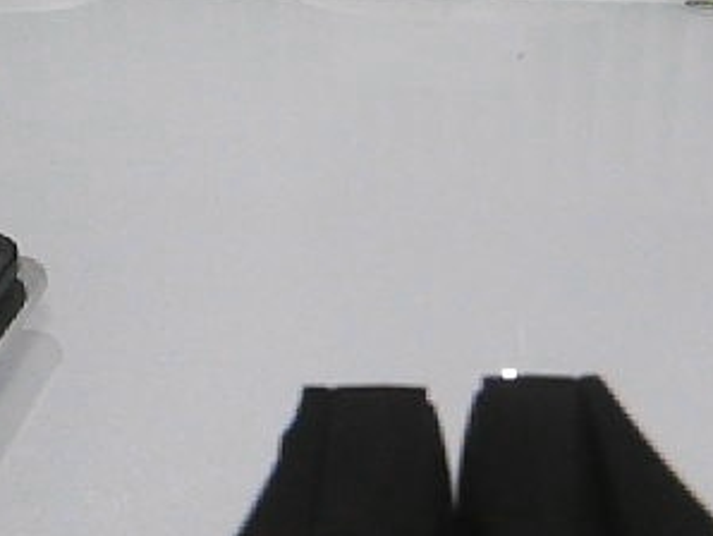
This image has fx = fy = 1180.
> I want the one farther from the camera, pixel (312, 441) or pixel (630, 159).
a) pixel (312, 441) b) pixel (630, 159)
b)
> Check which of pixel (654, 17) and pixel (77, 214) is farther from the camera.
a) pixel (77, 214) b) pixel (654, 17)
b)
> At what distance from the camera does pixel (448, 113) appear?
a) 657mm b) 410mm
a)
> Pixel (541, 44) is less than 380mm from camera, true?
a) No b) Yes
a)
